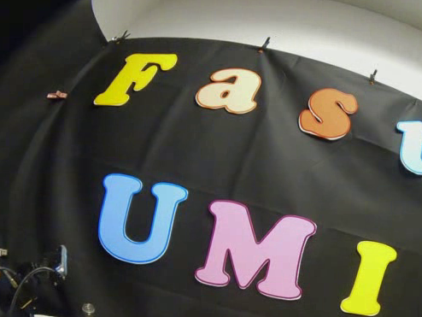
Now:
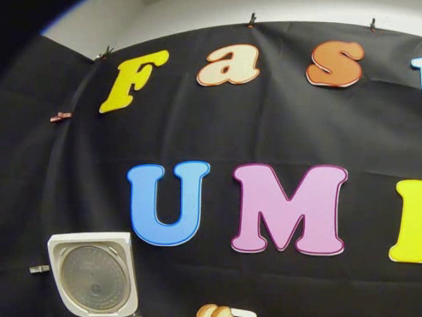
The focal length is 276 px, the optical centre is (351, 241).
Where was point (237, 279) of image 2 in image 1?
[195, 308]
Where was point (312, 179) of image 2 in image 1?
[282, 227]
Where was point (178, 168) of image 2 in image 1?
[157, 188]
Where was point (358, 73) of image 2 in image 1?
[346, 127]
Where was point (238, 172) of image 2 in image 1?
[214, 206]
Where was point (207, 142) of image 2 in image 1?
[190, 167]
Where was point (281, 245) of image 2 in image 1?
[243, 284]
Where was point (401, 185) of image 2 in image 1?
[361, 245]
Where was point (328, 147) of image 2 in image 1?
[303, 198]
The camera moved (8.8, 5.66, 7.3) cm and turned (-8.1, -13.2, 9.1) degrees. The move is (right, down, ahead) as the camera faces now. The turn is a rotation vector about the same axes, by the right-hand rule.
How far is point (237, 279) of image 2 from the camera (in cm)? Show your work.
Match in image 1: (195, 308)
Lens distortion: too large to triangulate
Estimated depth ≈ 84.7 cm
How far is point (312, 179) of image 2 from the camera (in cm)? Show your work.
Match in image 1: (282, 227)
Lens distortion: too large to triangulate
Estimated depth ≈ 84.4 cm
